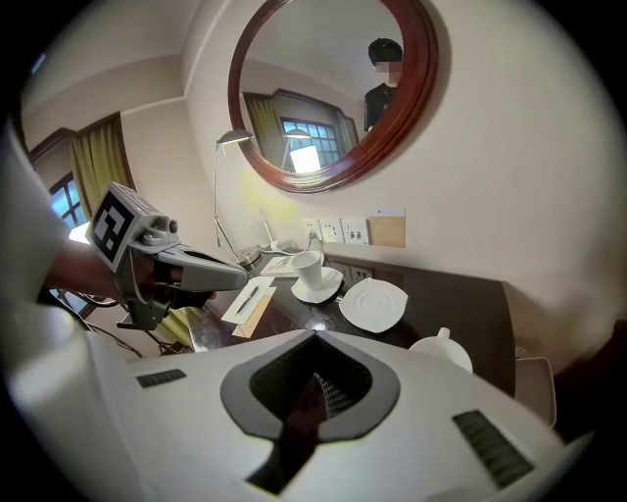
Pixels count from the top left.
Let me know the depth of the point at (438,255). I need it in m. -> The point at (438,255) lies at roughly 0.331 m from the camera.
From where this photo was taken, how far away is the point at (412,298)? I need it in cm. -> The camera is separated from the point at (412,298) by 30.4 cm.
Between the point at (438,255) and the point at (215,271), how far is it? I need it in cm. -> The 3D distance between the point at (215,271) and the point at (438,255) comes to 47.7 cm.
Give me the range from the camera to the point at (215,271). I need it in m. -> The distance between the lens and the point at (215,271) is 0.140 m.
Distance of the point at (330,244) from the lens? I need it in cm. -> Relative to the camera, the point at (330,244) sits at a depth of 57.3 cm.
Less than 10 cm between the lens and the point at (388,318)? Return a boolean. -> false
